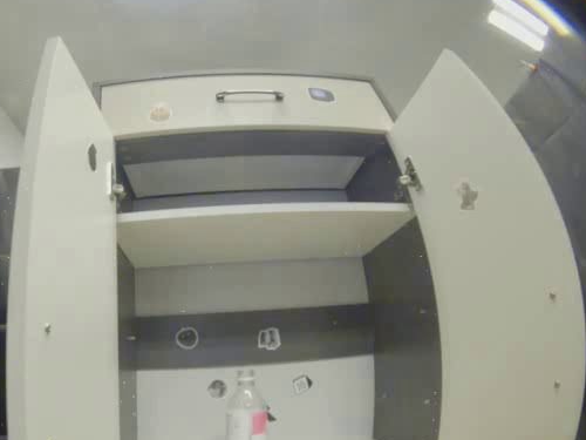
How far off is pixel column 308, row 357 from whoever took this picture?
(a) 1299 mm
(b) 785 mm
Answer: b
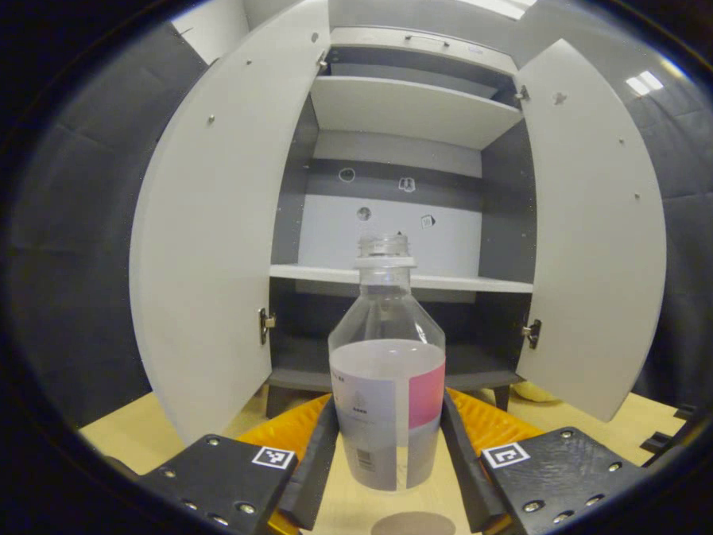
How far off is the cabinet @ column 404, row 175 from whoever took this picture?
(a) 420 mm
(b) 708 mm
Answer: b
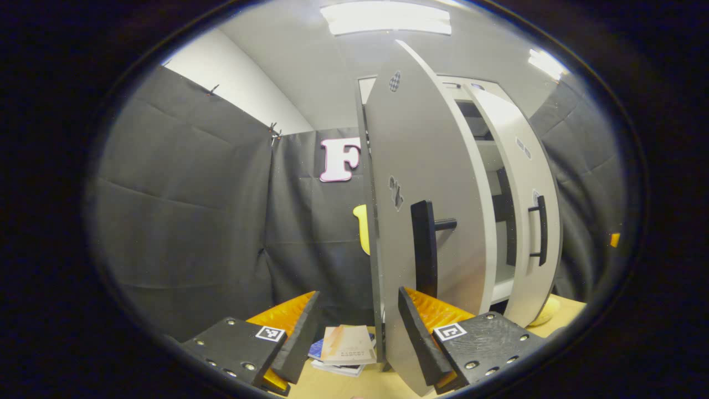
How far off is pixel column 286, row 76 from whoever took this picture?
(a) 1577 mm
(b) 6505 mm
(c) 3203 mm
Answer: a
